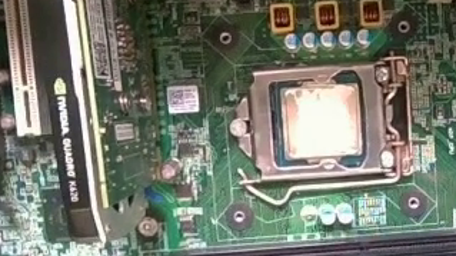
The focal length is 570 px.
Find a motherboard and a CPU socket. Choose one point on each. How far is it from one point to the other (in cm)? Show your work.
Motherboard: pixel (222, 57), depth ≈ 23.7 cm
CPU socket: pixel (333, 122), depth ≈ 23.5 cm
Difference in the image plane ≈ 5.4 cm
Depth difference = 23.7 − 23.5 = 0.2 cm
Straight-line distance = √(difference in the image plane² + depth difference²) = √(5.4² + 0.2²) = 5.4 cm
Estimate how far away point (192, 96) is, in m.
0.238
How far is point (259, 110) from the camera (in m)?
0.235
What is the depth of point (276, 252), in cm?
23.9
